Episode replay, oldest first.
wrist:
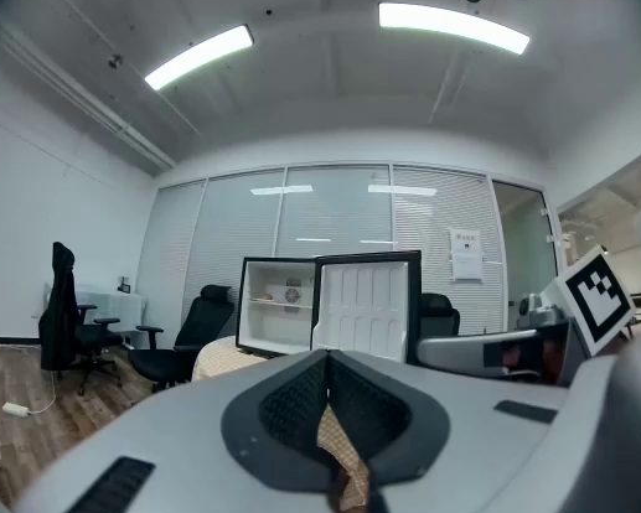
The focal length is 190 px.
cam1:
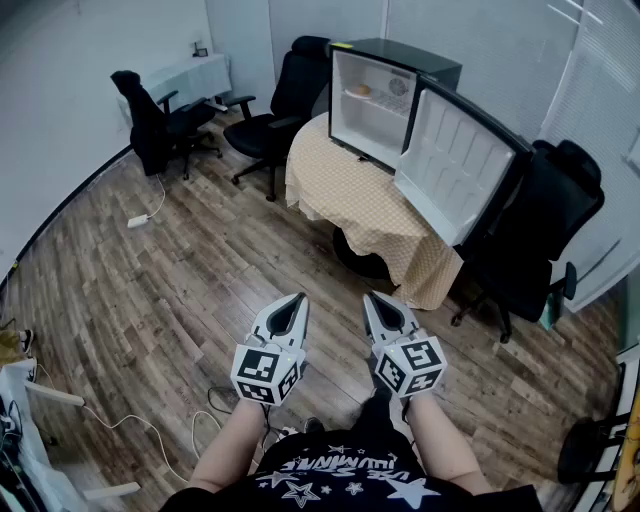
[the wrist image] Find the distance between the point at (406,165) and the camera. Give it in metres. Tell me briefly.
About 1.72 meters.
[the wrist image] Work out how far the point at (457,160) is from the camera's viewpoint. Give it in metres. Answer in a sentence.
The camera is 1.65 meters from the point at (457,160).
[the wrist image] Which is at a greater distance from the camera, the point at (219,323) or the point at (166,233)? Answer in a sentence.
The point at (166,233) is farther.
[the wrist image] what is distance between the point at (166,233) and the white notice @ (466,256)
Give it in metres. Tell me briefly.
approx 3.44 meters
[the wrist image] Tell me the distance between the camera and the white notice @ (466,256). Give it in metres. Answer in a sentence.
It's roughly 1.46 meters from the lens.
